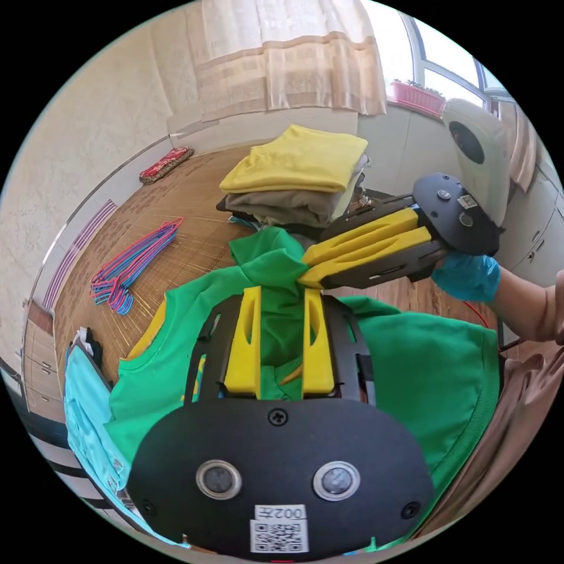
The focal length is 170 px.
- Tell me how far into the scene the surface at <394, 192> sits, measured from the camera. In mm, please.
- about 1131 millimetres
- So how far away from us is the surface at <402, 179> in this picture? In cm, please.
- about 100 centimetres
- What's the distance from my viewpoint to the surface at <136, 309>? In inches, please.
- about 14 inches
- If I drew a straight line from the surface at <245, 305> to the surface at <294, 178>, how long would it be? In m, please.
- about 0.21 metres
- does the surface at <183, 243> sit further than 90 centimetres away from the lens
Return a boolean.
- false
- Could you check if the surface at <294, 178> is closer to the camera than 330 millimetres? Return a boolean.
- true
